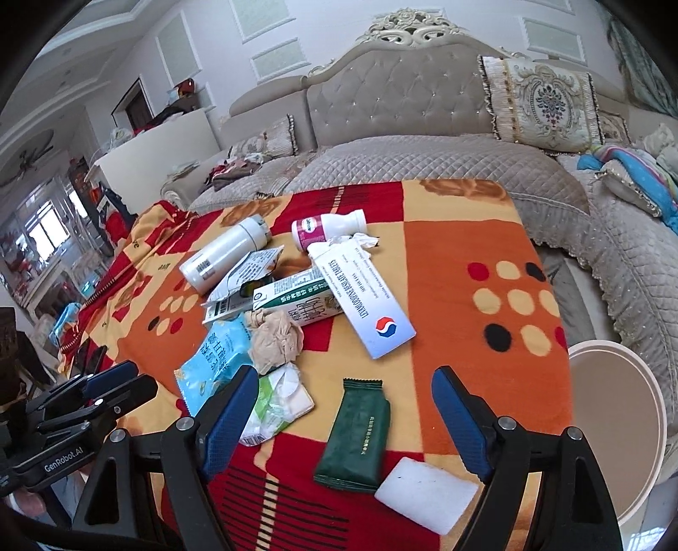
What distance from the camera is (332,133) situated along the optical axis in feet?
4.65

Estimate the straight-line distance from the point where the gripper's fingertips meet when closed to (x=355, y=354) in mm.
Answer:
122

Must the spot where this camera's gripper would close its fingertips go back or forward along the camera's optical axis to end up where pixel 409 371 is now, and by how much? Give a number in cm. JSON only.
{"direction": "forward", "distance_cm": 9.3}

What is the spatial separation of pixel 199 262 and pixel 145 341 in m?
0.18

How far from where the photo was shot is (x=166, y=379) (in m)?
0.29

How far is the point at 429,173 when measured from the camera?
34.82 inches

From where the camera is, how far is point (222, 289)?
11.66 inches

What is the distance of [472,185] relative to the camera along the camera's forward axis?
433 millimetres

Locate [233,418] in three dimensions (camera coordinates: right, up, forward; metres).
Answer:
(-0.040, -0.043, 0.083)

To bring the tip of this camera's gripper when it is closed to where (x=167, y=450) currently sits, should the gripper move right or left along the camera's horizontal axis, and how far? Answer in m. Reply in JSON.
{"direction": "left", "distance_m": 0.053}

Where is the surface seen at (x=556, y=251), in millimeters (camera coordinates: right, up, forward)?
(967, 222, 868)

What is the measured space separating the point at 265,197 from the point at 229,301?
968 mm

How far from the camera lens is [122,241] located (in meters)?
0.67

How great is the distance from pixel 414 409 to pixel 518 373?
0.10 m

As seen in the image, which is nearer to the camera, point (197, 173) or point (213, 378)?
point (213, 378)

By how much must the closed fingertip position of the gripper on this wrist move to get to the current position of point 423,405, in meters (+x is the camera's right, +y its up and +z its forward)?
(0.066, -0.049, 0.067)

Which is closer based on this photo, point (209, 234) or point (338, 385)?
point (338, 385)

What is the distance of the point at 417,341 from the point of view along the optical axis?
0.24 metres

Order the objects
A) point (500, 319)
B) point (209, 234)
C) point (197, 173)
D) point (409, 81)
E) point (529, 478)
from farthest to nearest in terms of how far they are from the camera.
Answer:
point (197, 173)
point (409, 81)
point (209, 234)
point (500, 319)
point (529, 478)

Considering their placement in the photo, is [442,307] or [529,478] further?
[442,307]

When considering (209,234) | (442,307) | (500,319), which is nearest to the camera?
(500,319)

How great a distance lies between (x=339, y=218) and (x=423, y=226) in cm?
12.6

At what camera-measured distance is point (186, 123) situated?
1484 millimetres

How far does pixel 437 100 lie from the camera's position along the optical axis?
1.03m

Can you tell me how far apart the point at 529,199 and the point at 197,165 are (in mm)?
2075

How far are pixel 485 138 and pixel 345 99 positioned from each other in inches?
32.94

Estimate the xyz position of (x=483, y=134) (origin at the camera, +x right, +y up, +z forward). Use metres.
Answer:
(0.775, 0.910, 1.053)
